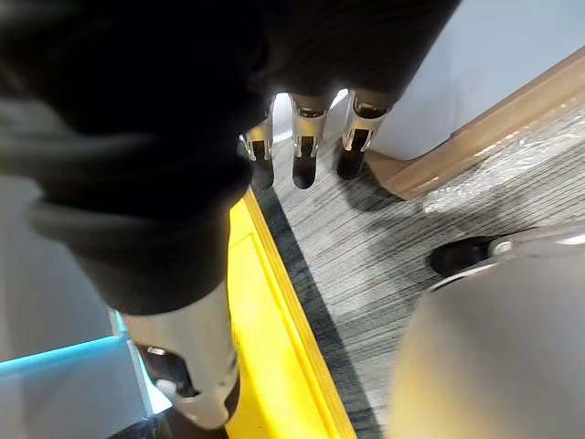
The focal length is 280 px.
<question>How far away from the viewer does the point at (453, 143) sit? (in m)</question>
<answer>Around 0.421 m.</answer>
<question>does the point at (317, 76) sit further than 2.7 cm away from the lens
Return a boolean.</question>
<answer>true</answer>
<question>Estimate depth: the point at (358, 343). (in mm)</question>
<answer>Roughly 614 mm.</answer>
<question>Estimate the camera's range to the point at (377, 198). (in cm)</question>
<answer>Roughly 60.5 cm.</answer>
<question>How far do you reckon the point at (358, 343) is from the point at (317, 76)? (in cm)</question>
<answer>The distance is about 63.9 cm.</answer>
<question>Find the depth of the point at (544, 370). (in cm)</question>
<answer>8.7 cm.</answer>
